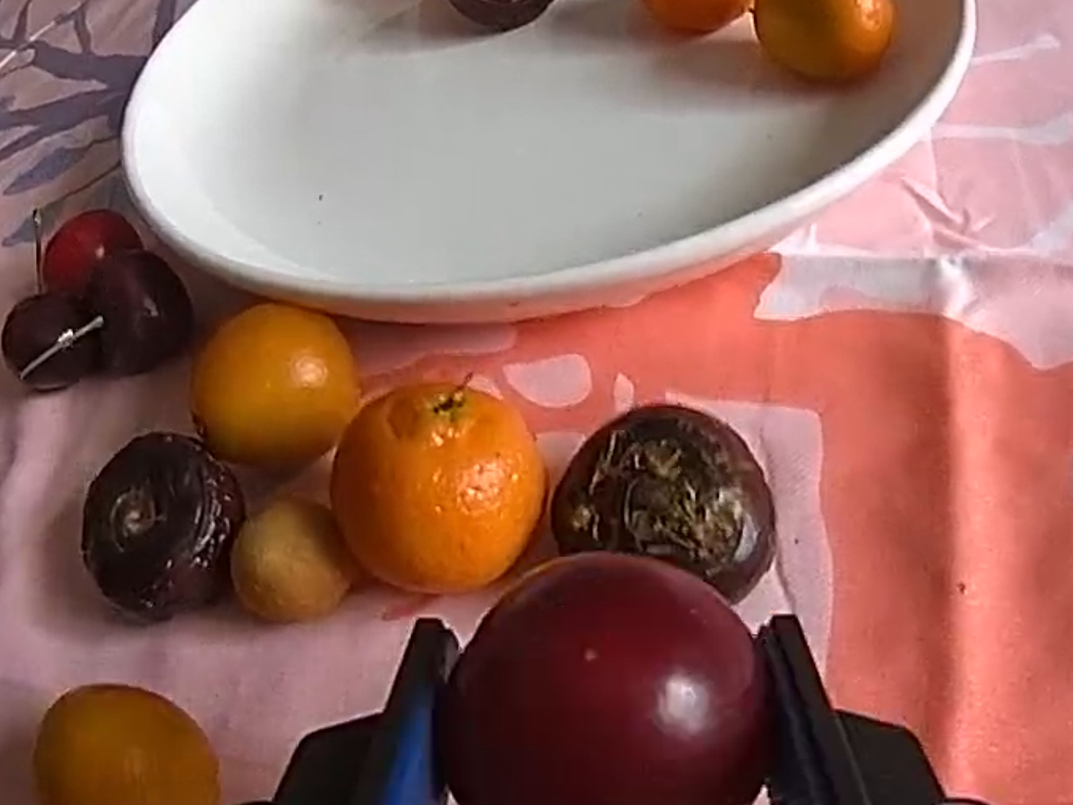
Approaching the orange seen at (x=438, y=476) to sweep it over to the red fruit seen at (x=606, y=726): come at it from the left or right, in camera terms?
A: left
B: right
A
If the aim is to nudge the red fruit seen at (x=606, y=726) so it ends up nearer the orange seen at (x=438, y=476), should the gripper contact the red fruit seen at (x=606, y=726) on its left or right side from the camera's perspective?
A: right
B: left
A
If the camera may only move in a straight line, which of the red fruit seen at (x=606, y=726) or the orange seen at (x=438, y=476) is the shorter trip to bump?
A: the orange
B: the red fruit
B
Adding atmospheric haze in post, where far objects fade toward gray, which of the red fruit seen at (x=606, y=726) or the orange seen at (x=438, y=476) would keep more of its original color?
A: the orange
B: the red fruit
B
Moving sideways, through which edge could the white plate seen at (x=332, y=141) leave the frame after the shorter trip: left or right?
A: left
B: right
A
